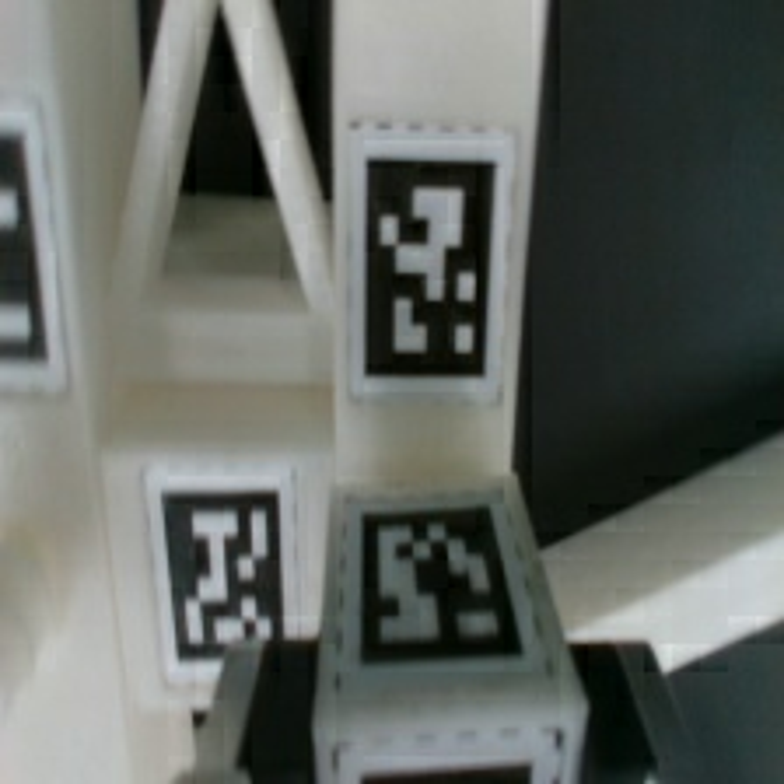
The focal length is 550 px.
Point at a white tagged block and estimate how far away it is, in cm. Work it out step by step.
Location: (225, 540)
Opposite edges: (154, 576), (294, 571)
Size in the image = √((294 − 154)² + (576 − 571)²) = 140 px
True size ≈ 2.4 cm
Distance from the camera = focal length × true size / size in the image = 550 × 2.4 / 140 = 9.4 cm
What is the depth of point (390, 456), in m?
0.09
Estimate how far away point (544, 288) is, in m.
0.19
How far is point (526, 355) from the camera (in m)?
0.20
